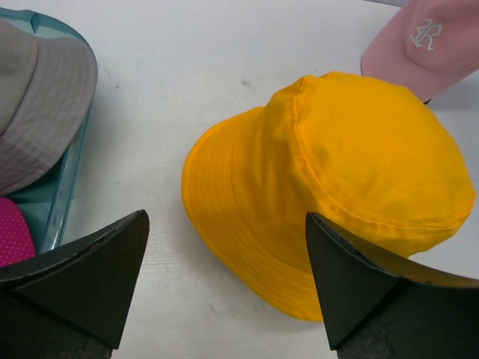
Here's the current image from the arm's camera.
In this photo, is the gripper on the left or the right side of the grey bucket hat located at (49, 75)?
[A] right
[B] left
A

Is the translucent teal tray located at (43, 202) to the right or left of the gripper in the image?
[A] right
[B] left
B

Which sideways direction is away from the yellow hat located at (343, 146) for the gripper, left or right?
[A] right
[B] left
B

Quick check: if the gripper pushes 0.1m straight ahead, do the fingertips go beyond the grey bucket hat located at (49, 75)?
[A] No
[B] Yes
A

